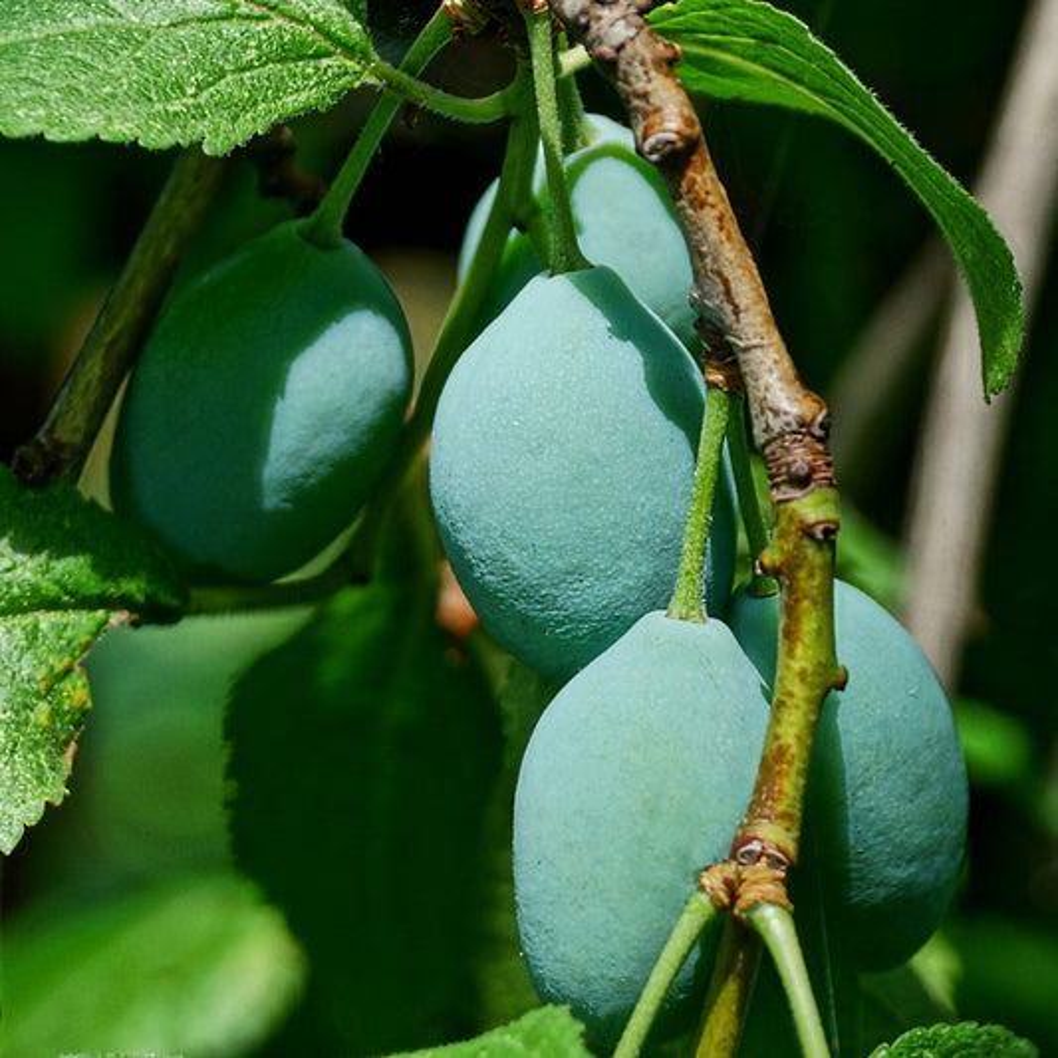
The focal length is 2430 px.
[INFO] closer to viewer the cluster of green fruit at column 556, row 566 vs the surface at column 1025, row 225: cluster of green fruit at column 556, row 566
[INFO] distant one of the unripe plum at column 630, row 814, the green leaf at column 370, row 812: green leaf
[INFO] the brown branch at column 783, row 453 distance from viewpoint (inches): 9.5
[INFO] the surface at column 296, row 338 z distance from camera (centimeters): 28.1
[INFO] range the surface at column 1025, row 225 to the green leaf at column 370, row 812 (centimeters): 16.1
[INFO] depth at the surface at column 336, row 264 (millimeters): 286
